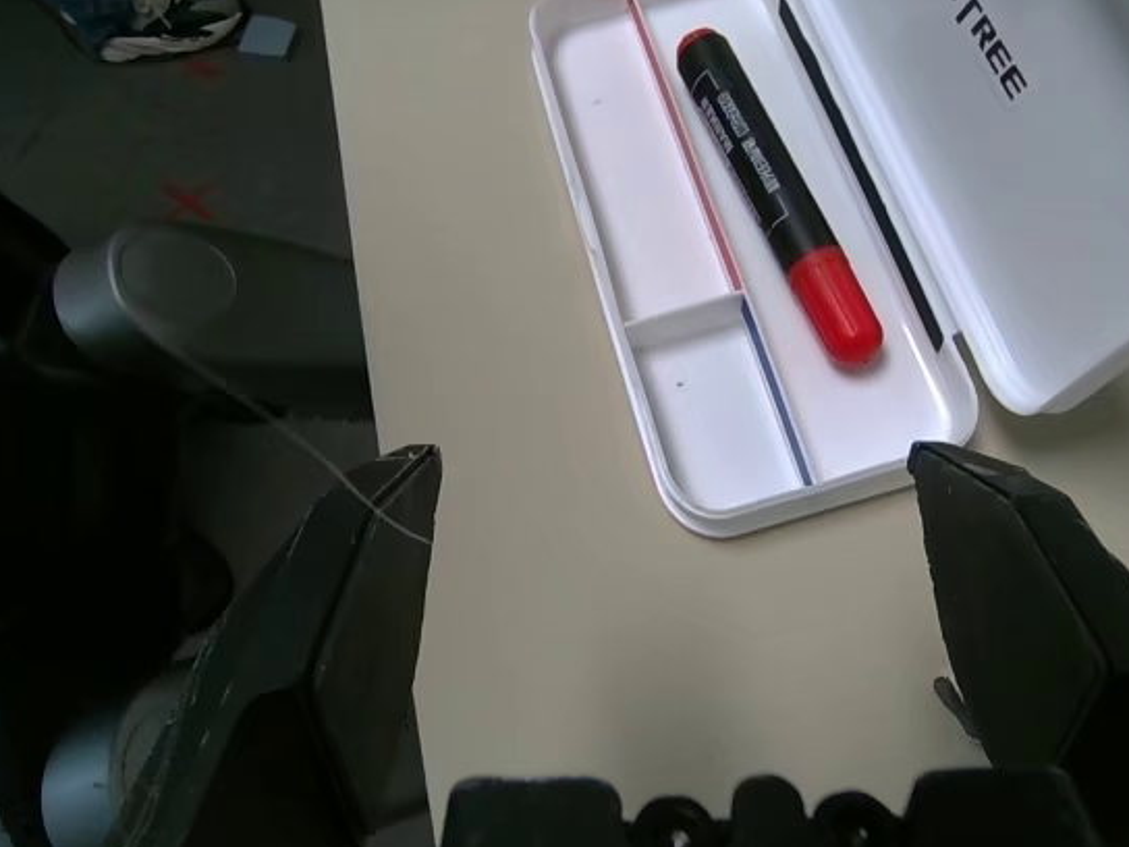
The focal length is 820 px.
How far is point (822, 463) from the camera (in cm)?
22.1
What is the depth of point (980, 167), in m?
0.210
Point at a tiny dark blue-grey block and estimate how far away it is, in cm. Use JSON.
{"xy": [266, 38], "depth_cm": 127.1}
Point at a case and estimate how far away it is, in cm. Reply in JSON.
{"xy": [1042, 158], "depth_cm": 18.9}
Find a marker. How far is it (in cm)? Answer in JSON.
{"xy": [779, 198], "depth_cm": 23.8}
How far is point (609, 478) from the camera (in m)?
0.229
